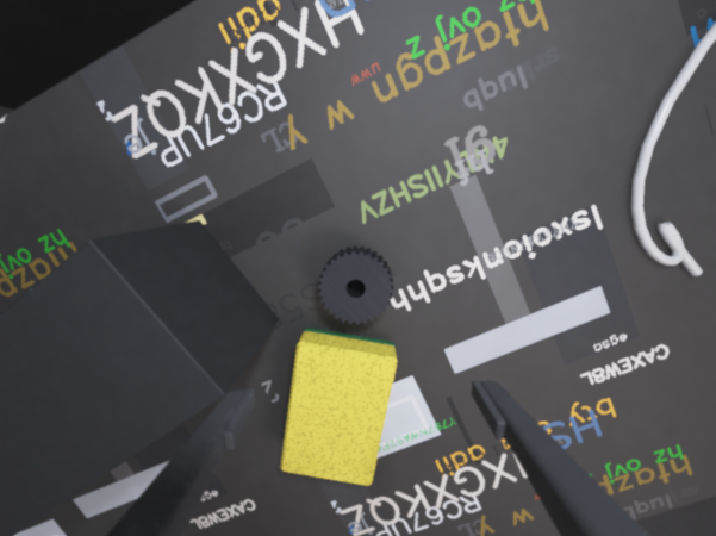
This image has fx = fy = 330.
What's the range from the camera to the gear at (354, 297)?
Answer: The range from the camera to the gear at (354, 297) is 9.0 in.
If you measured straight from pixel (461, 265) to the gear at (354, 297) with a ruler, what would you get?
Answer: Between pixel (461, 265) and the gear at (354, 297), the distance is 3.3 in.
What is the depth value of pixel (562, 316)?
Answer: The z-distance from the camera to pixel (562, 316) is 9.8 in.
I need to know which of the sponge at (337, 405) and pixel (176, 263) is farther from the camera.
Answer: Between the sponge at (337, 405) and pixel (176, 263), the more distant from the lens is the sponge at (337, 405).
the camera and pixel (461, 265) more than 4 in apart?
Answer: yes
Seen from the camera, which is farther off, pixel (288, 110) or pixel (713, 380)?
Answer: Depth comparison of pixel (288, 110) and pixel (713, 380): the farther is pixel (713, 380).
